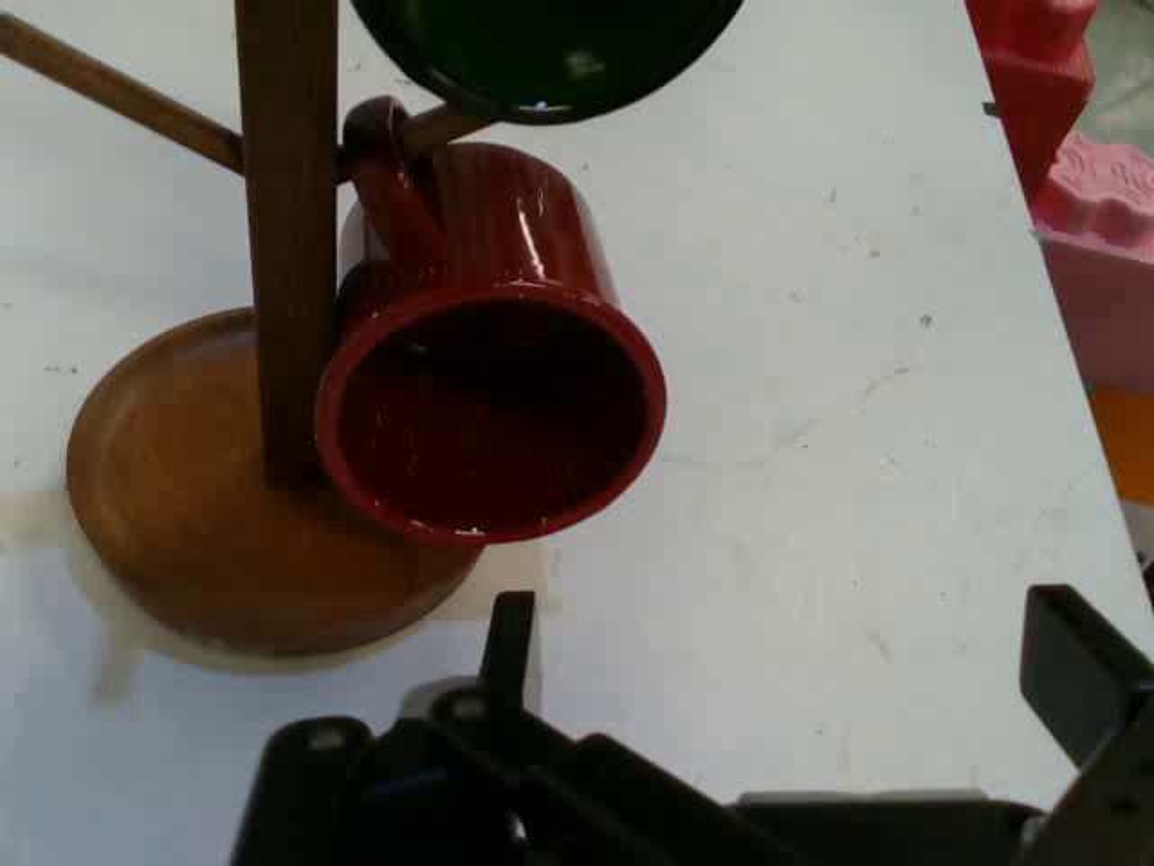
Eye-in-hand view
Tell me if the red mug at (491, 401) is wider than 10 centimetres. (Y/N)
N.
If I'm looking through this camera, how far away is the red mug at (491, 401) (cm)? Digits only.
38.3
Straight-line distance, the wooden post at (285, 36) to the red mug at (491, 401) (cm)? Digits only.
15.5
Measure the red mug at (491, 401) for me, longest side. Measure in cm. Digits only.
12.4
